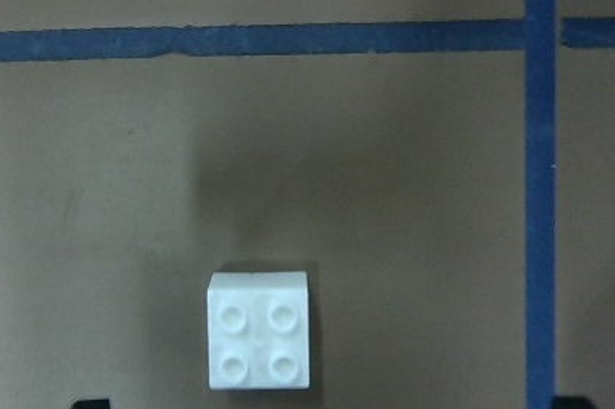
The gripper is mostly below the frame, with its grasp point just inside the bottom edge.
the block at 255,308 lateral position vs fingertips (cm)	2.0 to the left
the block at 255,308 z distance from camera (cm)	22.2
